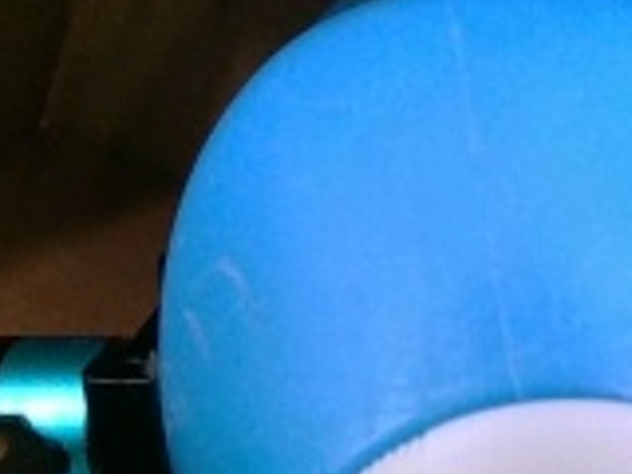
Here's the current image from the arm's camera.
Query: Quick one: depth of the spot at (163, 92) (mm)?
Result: 221 millimeters
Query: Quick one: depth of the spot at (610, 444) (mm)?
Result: 54 millimeters
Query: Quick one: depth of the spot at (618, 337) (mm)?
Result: 60 millimeters
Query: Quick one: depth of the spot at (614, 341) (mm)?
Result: 60 millimeters
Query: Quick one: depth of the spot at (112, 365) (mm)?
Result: 85 millimeters
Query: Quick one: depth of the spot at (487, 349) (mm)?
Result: 61 millimeters
